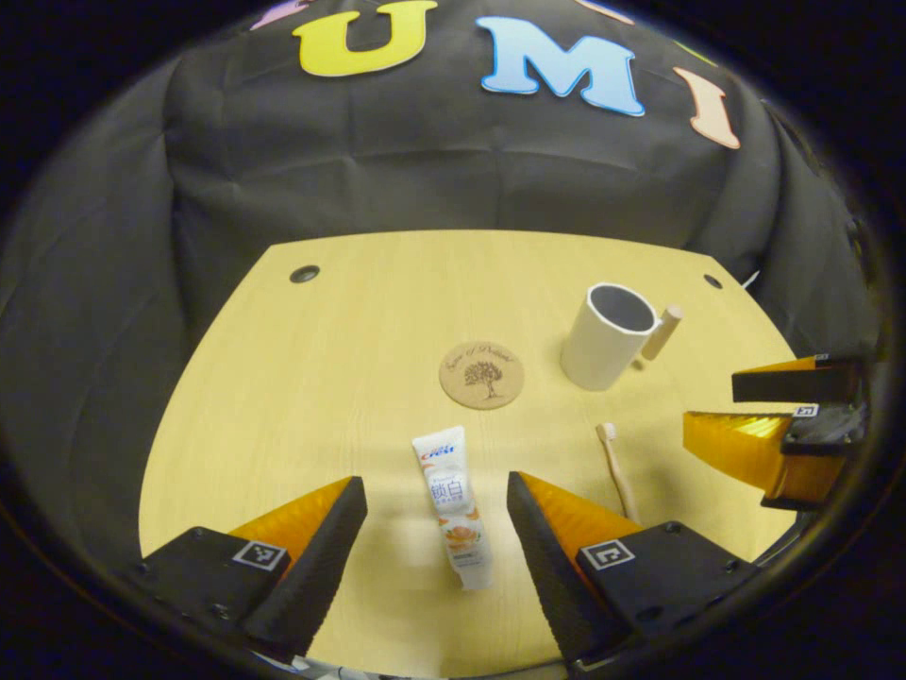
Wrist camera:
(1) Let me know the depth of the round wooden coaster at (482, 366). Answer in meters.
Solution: 0.352
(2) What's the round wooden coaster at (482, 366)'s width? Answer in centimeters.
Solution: 10.0
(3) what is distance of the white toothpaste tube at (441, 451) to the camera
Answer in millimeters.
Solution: 249
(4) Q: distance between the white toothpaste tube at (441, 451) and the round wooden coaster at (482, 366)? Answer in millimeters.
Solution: 138
